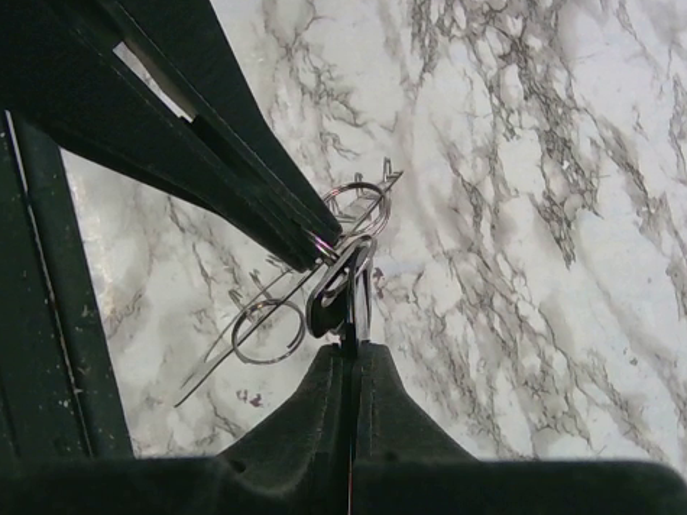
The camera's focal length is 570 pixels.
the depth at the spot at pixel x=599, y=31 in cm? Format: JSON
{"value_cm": 51.1}
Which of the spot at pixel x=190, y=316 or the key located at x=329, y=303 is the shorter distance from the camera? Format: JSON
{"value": "key located at x=329, y=303"}
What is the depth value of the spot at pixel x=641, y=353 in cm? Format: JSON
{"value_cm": 48.4}
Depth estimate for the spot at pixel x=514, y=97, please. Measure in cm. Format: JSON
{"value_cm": 49.1}
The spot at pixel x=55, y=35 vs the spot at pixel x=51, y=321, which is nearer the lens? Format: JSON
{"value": "spot at pixel x=55, y=35"}
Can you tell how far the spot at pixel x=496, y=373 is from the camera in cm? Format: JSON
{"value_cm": 46.2}
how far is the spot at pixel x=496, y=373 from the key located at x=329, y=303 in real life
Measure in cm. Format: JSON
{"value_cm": 36.3}
